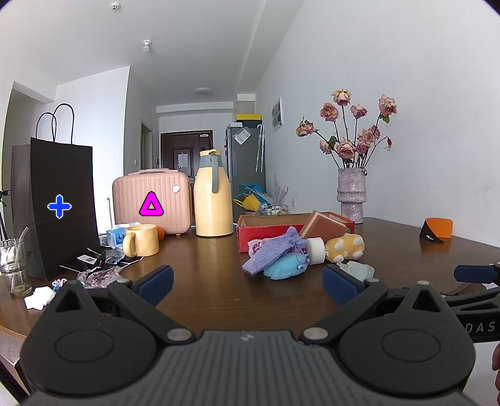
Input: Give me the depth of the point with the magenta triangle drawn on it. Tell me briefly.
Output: Somewhere near 31.8 inches.
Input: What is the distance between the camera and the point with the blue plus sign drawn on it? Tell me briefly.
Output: Looks like 17.1 inches.
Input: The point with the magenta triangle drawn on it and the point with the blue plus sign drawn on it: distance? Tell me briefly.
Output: Best guess: 15.4 inches.
